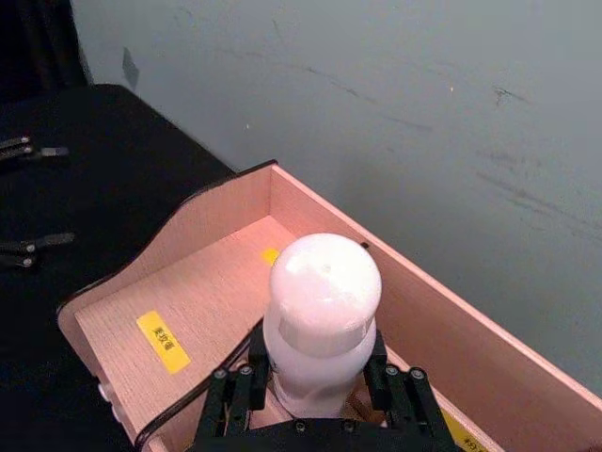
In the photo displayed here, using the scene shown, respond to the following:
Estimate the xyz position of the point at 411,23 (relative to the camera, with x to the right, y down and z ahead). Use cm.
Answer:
(8.0, -14.5, 26.2)

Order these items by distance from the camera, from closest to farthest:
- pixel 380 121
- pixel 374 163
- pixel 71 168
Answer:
pixel 380 121 < pixel 374 163 < pixel 71 168

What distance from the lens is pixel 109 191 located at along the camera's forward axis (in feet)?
1.57

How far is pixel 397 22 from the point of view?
26.9cm

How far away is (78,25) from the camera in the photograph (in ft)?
2.49

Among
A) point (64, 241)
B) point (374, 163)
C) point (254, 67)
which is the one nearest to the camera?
point (64, 241)

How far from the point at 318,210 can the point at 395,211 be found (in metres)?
0.11

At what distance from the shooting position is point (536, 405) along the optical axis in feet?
0.66

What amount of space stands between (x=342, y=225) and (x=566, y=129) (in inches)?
5.89

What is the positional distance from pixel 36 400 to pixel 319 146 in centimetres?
33.1

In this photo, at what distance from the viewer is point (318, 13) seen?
1.037 ft

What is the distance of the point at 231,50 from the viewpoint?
1.398 feet

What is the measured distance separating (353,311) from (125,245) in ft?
1.22

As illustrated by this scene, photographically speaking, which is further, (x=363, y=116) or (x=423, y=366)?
(x=363, y=116)

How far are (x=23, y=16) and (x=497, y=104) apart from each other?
2.867 feet

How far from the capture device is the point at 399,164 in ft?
1.06

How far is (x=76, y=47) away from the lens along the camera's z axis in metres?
0.81

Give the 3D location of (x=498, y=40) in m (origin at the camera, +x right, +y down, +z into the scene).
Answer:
(0.124, -0.115, 0.228)

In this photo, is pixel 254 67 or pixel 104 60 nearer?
pixel 254 67

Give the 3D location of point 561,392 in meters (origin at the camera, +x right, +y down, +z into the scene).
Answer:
(0.134, 0.085, 0.187)

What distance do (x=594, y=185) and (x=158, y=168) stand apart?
0.49m

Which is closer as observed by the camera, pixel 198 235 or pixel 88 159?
pixel 198 235

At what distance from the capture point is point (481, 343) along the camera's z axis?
21.3 centimetres
